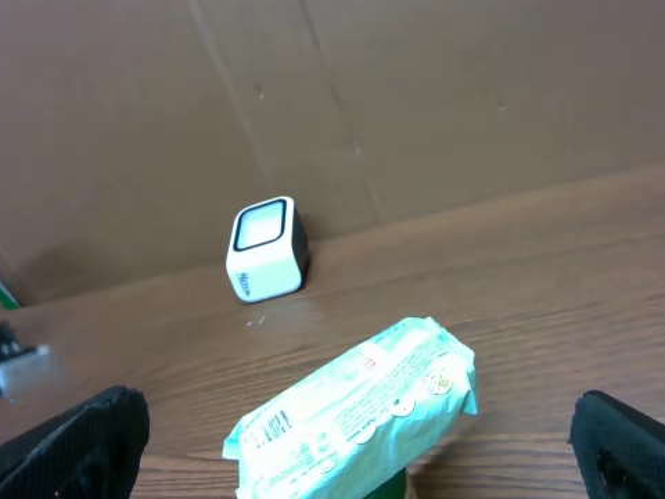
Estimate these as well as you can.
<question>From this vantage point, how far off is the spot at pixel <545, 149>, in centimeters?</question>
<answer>54.2</answer>
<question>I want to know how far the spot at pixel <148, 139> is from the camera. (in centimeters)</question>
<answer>68.3</answer>
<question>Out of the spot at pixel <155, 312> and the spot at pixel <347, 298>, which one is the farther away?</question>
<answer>spot at pixel <155, 312></answer>
